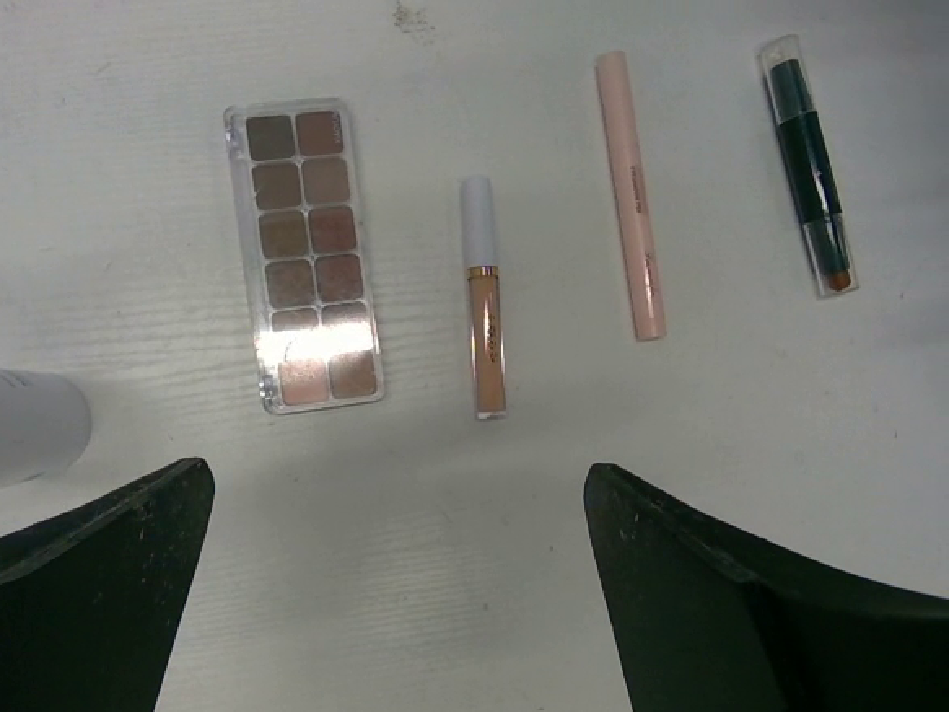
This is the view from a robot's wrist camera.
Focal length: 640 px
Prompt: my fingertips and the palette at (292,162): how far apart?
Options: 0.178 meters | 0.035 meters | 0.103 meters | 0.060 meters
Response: 0.178 meters

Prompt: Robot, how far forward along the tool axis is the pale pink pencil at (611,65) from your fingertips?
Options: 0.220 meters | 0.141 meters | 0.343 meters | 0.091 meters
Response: 0.220 meters

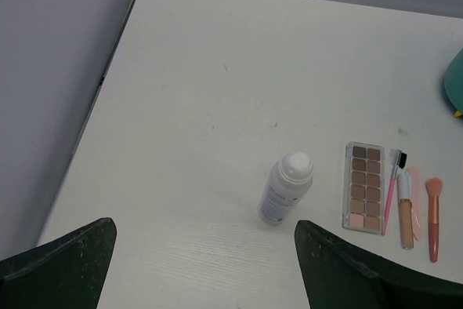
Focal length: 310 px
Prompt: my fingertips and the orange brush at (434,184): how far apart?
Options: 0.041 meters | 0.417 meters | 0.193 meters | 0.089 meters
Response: 0.417 meters

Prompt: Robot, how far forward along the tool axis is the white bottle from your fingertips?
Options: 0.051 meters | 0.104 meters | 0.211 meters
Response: 0.104 meters

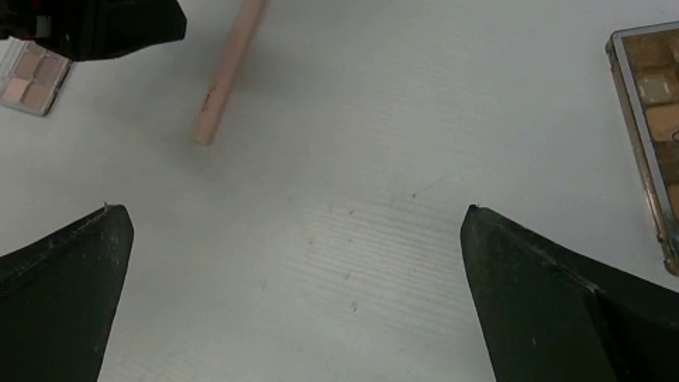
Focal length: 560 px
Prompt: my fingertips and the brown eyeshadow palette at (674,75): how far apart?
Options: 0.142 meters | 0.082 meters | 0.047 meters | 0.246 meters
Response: 0.246 meters

